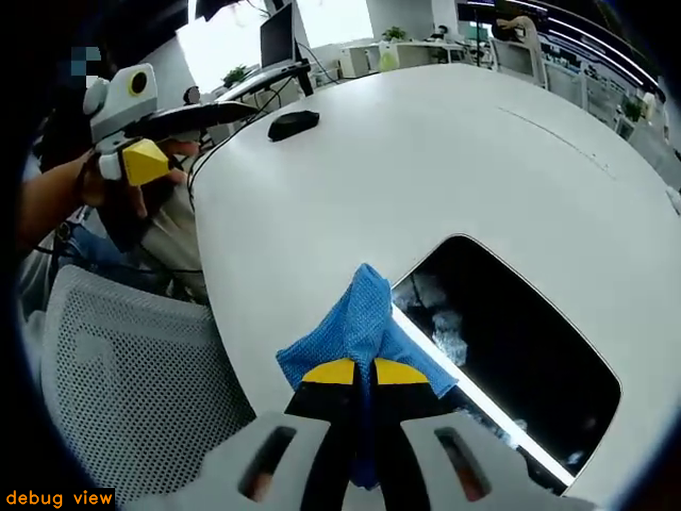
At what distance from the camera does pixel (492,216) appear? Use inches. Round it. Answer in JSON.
{"answer_in": 7}
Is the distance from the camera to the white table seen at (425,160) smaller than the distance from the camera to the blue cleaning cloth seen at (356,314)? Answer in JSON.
{"answer": false}
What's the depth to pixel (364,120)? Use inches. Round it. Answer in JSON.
{"answer_in": 13}
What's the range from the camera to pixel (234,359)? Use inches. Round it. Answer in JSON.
{"answer_in": 6}
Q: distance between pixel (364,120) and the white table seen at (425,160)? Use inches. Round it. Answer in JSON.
{"answer_in": 7}
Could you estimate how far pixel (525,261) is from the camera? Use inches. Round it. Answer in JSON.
{"answer_in": 6}
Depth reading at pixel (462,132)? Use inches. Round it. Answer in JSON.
{"answer_in": 10}
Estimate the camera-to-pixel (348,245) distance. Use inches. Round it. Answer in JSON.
{"answer_in": 7}
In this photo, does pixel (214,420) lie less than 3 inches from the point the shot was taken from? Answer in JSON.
{"answer": false}
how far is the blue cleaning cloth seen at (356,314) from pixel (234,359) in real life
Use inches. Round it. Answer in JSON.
{"answer_in": 5}
